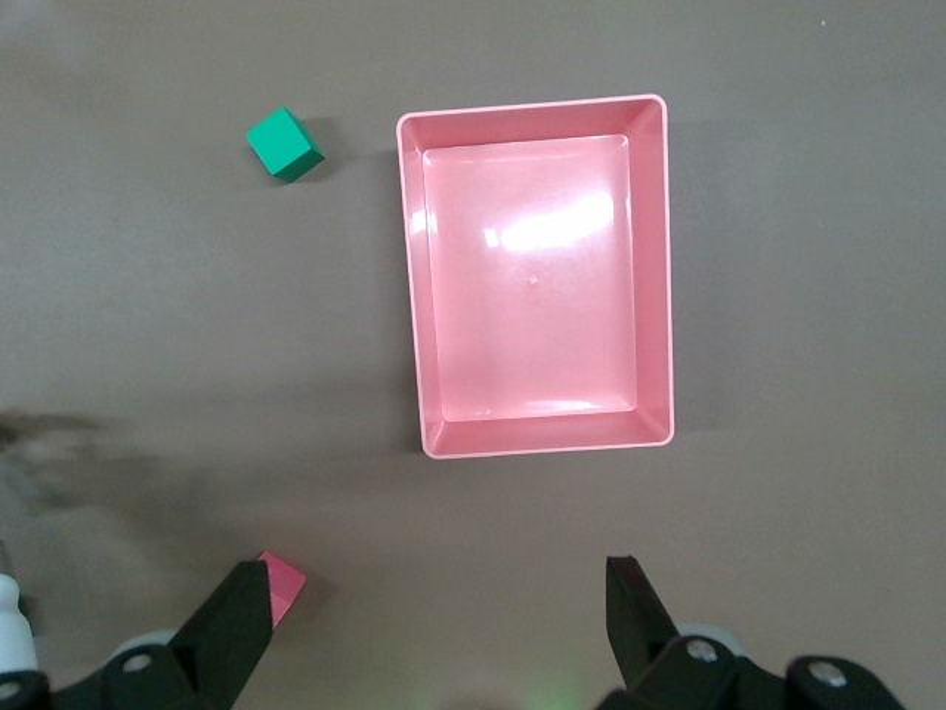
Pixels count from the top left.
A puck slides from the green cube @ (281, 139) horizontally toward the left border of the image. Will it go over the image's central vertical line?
no
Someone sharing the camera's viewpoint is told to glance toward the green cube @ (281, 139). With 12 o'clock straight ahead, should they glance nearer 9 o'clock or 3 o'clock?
9 o'clock
